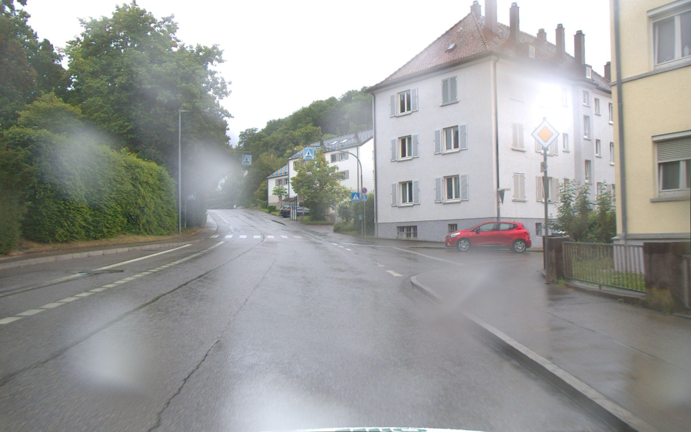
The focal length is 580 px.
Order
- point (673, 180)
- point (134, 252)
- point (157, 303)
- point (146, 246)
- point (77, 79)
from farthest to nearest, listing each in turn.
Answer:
point (77, 79)
point (146, 246)
point (134, 252)
point (673, 180)
point (157, 303)

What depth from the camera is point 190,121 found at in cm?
3981

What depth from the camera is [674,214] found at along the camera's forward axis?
13.0m

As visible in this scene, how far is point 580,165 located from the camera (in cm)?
3635

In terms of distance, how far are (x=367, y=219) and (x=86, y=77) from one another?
2131 centimetres

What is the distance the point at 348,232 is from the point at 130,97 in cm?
1785

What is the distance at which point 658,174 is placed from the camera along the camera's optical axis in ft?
44.1

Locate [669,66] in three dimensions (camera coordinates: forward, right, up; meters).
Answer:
(13.04, 7.15, 3.13)

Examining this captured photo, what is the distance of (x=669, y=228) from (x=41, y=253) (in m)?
19.4

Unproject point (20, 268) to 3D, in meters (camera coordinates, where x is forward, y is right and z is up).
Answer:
(16.17, -9.21, -1.49)

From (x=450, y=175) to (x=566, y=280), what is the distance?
2341 centimetres

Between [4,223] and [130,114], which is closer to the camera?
[4,223]

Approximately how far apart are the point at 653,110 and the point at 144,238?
2408cm

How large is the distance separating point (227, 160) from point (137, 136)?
6.89 metres

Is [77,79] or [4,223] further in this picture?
[77,79]

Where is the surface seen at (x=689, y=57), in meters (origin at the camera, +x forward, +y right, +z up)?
(12.90, 7.51, 3.28)

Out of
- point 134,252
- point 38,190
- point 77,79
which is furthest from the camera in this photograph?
point 77,79

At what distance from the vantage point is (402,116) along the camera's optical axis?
36928 mm

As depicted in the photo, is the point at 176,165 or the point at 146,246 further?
the point at 176,165

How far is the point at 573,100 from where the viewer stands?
123 ft

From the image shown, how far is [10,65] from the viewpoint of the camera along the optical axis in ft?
50.3

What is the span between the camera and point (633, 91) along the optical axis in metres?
13.9

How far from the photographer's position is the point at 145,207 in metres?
30.8
